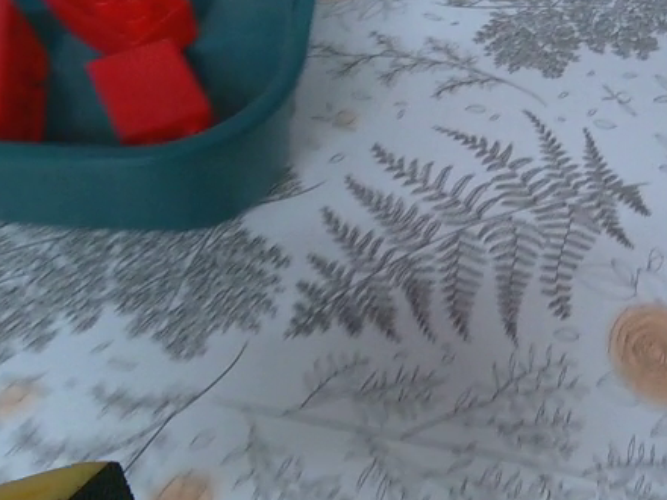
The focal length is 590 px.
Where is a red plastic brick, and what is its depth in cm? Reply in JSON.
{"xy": [156, 103], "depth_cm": 20.8}
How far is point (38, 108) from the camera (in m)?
0.232
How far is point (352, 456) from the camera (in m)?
0.194
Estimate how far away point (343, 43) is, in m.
0.275
